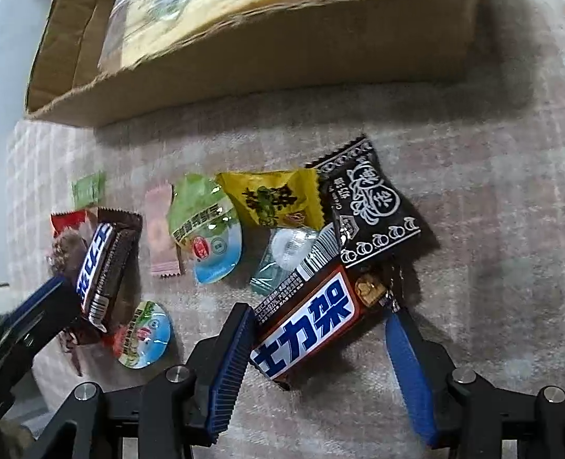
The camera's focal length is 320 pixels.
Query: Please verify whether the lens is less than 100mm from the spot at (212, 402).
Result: Yes
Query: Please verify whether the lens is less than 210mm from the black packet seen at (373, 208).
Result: Yes
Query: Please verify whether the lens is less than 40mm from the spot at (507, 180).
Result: No
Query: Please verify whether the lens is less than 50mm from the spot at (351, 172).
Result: No
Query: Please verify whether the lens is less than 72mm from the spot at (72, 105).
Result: No
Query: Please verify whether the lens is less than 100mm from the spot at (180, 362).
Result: No
